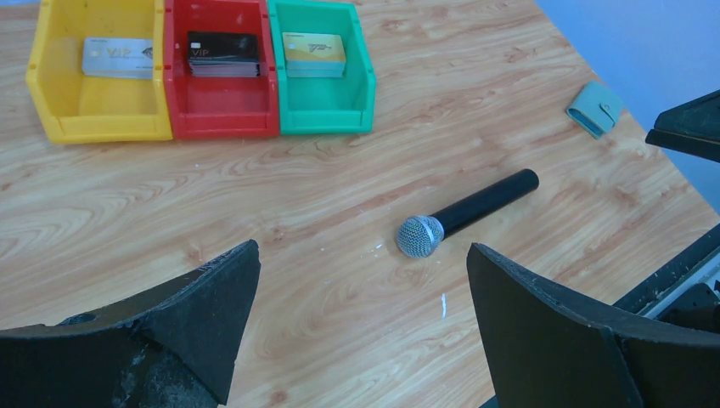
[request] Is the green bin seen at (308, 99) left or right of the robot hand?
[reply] left
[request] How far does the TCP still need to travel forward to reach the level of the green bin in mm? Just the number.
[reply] 364
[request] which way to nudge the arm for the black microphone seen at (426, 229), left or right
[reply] right
